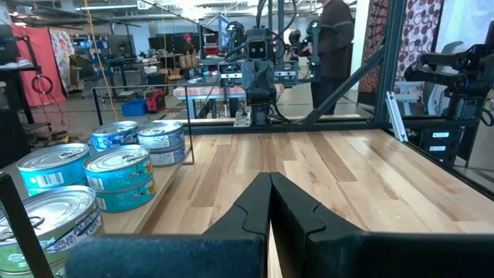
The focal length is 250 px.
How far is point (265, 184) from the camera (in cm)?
9.1
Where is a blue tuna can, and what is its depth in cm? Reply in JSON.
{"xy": [120, 201], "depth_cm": 32.8}
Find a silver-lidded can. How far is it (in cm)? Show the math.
Location: (160, 135)
Edge pixels: (138, 137), (183, 131)
Size in the image = √((183 - 138)² + (137 - 131)²) = 45 px
Physical size ≈ 8.0 cm
Depth = focal length × physical size / size in the image = 250 × 8.0 / 45 = 44.4 cm
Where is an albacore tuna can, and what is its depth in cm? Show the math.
Location: (113, 134)
Edge pixels: (93, 139), (135, 131)
Size in the image = √((135 - 93)² + (139 - 131)²) = 43 px
Physical size ≈ 7.6 cm
Depth = focal length × physical size / size in the image = 250 × 7.6 / 43 = 44.2 cm
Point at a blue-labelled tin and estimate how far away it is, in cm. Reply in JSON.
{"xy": [50, 167], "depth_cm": 32.8}
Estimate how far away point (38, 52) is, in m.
3.874
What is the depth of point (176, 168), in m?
0.459
